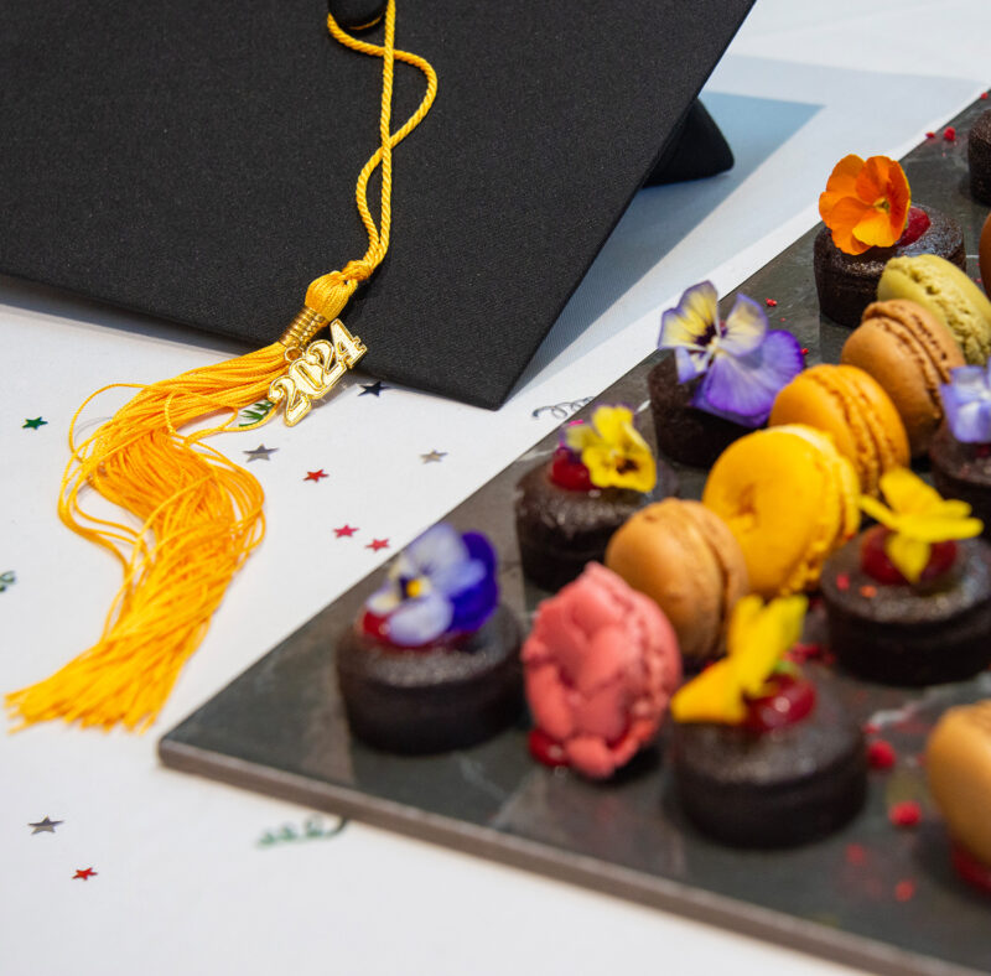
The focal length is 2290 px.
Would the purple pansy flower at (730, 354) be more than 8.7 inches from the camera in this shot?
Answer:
yes
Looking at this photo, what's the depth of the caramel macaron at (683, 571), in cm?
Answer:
around 46.8 centimetres
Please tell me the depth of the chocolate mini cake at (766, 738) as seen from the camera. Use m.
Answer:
around 0.429 metres
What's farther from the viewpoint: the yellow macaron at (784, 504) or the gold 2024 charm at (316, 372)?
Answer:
the gold 2024 charm
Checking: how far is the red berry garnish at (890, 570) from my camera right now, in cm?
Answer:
around 46.0 centimetres
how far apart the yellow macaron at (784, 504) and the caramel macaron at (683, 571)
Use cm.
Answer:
around 3.3 centimetres
